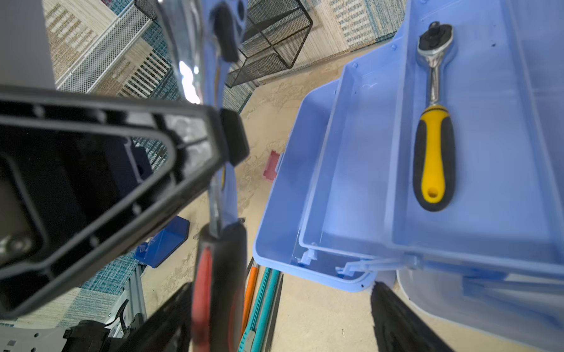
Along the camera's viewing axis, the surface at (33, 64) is 3.7 inches out.
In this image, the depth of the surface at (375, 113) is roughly 9.2 inches.
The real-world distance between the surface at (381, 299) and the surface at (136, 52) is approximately 32.3 inches.
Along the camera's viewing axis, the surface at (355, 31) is 18.4 inches out.
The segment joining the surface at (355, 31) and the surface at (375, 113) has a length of 13.2 inches.
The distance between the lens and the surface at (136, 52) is 24.9 inches.
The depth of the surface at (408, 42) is 6.9 inches.
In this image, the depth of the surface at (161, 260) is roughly 23.1 inches.
